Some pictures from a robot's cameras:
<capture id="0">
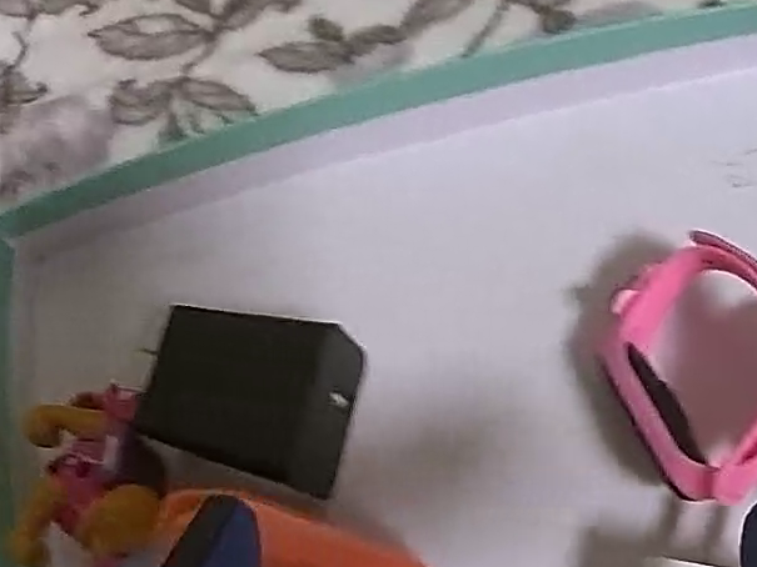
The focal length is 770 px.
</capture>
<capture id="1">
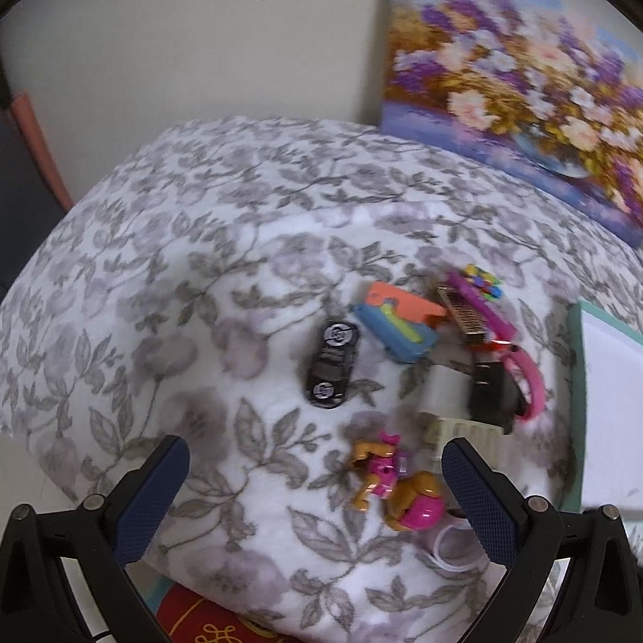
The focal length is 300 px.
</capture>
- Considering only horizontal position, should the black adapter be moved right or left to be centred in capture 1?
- Left.
